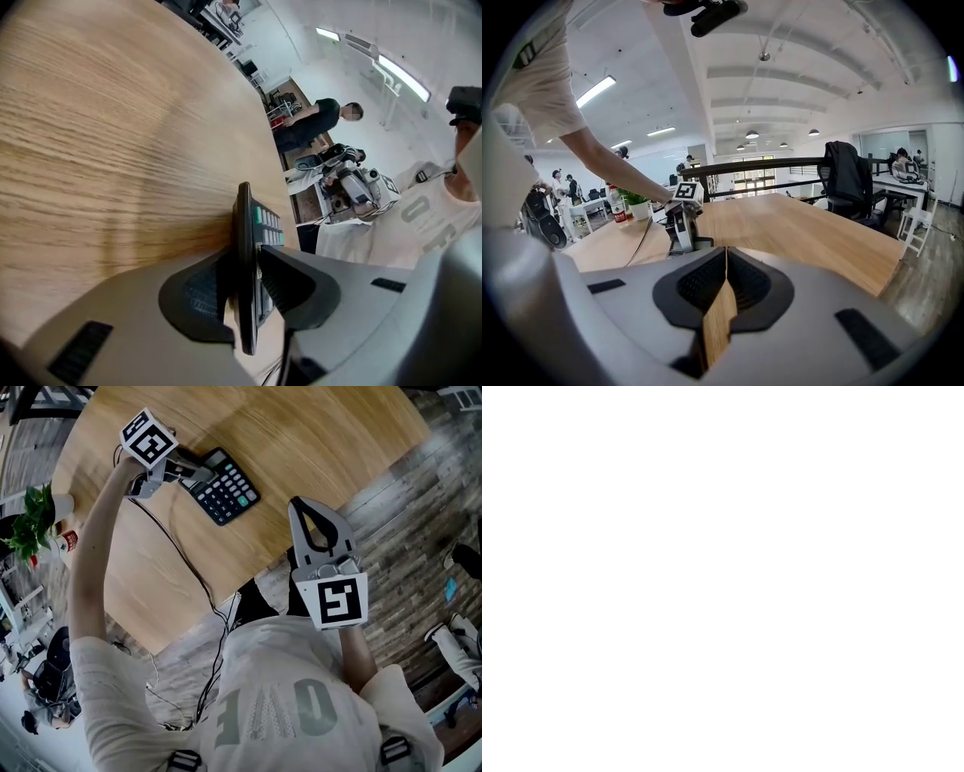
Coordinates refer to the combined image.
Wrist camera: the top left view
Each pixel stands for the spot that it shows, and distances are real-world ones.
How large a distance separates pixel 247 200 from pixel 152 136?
0.096 meters

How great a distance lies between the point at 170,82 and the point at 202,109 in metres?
0.053

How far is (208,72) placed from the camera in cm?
18.8

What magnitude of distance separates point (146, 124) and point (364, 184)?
34.4 centimetres

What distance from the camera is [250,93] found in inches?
14.49

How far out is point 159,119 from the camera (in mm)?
98

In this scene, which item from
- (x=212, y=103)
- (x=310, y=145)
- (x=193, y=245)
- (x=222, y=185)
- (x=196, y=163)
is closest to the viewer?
(x=193, y=245)

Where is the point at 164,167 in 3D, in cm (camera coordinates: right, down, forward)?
(-6.2, -2.0, 9.5)

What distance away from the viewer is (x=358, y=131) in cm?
225.2

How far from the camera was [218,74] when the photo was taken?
0.223 meters

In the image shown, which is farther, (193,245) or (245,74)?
(245,74)

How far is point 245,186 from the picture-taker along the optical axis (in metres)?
0.098

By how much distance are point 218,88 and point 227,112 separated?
0.062 meters

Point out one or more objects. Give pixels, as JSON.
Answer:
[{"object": "calculator", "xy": [247, 224]}]

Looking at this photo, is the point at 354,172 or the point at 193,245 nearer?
the point at 193,245

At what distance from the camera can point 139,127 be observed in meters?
0.082

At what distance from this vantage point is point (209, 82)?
0.183 meters

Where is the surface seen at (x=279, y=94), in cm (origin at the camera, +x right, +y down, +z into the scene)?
(135.2, -343.3, 368.9)
